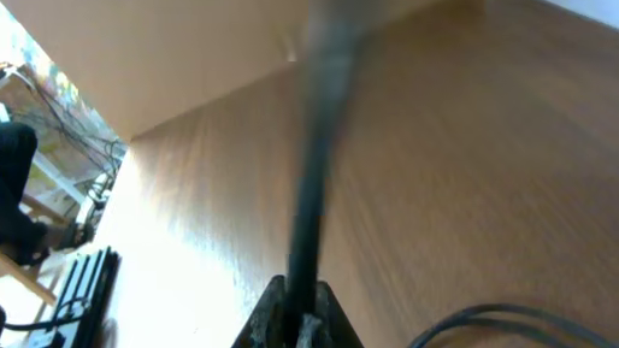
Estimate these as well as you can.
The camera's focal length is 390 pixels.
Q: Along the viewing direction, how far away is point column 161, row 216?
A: approx. 0.587 meters
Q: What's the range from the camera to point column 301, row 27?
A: approx. 0.756 meters
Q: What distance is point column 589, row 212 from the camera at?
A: approx. 0.351 meters
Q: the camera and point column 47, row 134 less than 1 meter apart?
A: no
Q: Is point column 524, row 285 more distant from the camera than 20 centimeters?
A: yes
